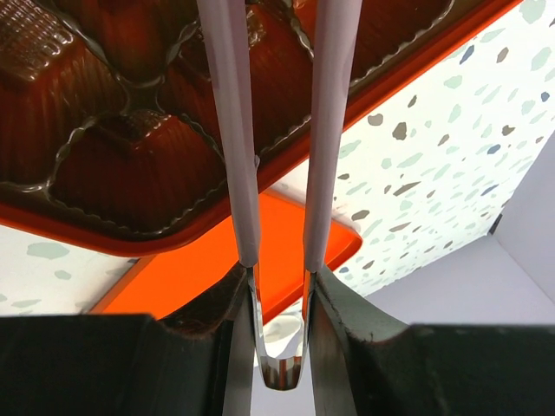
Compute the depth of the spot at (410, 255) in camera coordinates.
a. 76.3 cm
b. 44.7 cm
b.

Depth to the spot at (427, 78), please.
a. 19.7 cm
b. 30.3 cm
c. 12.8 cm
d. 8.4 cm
a.

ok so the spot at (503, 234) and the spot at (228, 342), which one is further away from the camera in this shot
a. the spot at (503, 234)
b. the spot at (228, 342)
a.

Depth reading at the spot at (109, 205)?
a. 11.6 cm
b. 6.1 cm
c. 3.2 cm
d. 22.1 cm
a.

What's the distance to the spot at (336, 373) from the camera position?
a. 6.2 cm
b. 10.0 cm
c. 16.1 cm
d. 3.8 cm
a.

